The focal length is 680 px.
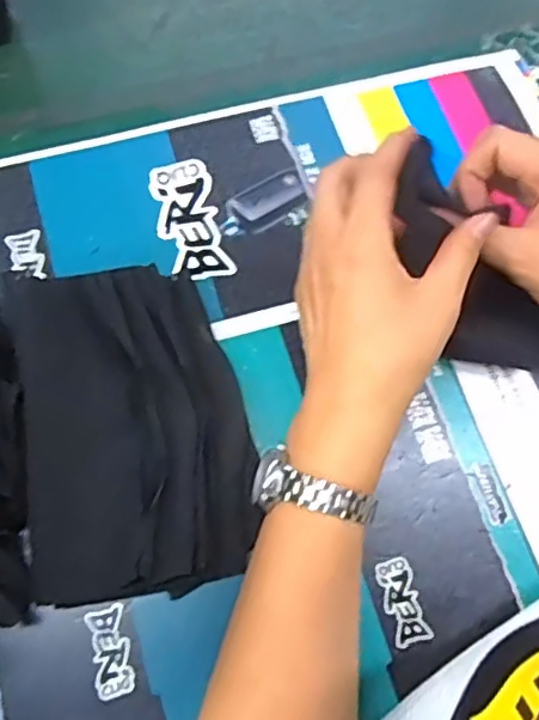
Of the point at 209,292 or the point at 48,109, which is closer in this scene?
the point at 209,292

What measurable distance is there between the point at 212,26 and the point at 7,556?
0.382 metres

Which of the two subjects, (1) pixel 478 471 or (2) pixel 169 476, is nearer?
(2) pixel 169 476

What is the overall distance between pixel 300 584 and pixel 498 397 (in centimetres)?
17.2

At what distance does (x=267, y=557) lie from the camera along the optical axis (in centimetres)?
33.0

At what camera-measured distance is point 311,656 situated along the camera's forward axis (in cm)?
31.2

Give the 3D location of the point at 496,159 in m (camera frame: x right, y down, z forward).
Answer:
(0.118, -0.105, 0.366)

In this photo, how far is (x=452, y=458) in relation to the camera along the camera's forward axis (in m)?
0.403

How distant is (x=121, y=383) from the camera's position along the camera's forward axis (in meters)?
0.357

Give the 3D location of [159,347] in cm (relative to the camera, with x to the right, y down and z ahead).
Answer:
(-6.1, -0.7, 37.2)

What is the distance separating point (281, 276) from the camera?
423 millimetres

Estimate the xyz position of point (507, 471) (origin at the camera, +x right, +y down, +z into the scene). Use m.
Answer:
(0.133, 0.062, 0.405)

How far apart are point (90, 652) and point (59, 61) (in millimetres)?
388

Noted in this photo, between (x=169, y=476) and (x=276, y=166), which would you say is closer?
(x=169, y=476)

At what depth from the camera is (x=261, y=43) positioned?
476 millimetres

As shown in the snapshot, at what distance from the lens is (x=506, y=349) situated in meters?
0.411

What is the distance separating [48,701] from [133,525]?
0.320 feet

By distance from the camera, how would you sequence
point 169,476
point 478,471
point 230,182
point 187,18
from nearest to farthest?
1. point 169,476
2. point 478,471
3. point 230,182
4. point 187,18

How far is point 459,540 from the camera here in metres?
0.388

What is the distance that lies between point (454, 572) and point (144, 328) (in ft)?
0.693

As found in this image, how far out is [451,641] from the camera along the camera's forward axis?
370 millimetres

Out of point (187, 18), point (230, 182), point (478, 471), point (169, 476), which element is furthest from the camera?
point (187, 18)

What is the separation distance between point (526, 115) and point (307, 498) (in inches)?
12.60
